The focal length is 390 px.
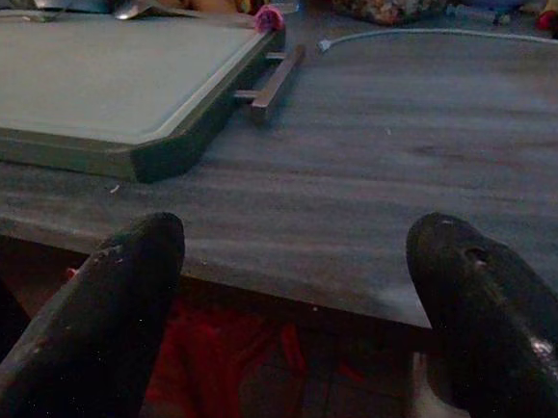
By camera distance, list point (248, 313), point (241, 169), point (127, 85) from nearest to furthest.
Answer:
point (248, 313)
point (241, 169)
point (127, 85)

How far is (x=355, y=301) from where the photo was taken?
0.491ft

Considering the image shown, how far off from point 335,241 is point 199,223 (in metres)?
0.062

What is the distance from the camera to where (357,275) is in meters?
0.153

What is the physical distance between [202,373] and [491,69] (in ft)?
1.368

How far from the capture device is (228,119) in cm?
25.6

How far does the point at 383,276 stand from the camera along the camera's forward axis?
0.499 ft

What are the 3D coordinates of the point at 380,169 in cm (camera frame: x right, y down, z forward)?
(5.4, -2.2, 21.0)

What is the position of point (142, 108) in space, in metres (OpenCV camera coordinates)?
(-0.080, -0.059, 0.227)

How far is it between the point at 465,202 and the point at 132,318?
0.166 m

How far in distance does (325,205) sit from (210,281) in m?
0.064

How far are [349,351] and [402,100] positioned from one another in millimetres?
711

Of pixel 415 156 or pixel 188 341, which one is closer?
pixel 415 156

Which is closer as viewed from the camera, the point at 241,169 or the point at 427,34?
the point at 241,169

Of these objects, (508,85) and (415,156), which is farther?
(508,85)

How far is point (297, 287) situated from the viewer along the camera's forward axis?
0.505 feet

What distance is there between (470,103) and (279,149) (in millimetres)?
147

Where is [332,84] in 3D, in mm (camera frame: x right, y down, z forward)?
(42, -98, 306)

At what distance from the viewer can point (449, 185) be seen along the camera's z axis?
198 mm

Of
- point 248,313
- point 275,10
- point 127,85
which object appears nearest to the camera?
point 248,313

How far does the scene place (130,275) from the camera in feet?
0.227

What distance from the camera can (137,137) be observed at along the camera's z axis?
199 mm

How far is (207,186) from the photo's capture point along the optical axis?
0.658 feet
